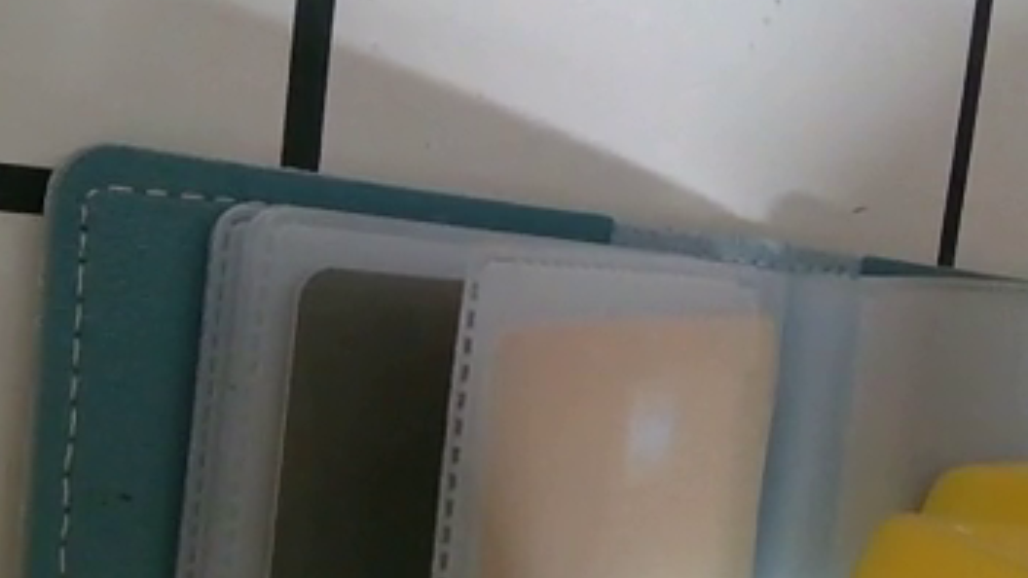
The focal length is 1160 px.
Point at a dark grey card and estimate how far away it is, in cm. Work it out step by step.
Pixel: (378, 334)
Opposite edges: (278, 502), (432, 518)
Apparent span = √((432 - 278)² + (518 - 502)²) = 155 px
Real span ≈ 1.5 cm
Depth = focal length × real span / apparent span = 1160 × 1.5 / 155 = 11.2 cm
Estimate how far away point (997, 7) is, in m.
0.163
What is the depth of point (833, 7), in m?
0.145
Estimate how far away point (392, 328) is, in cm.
10.5
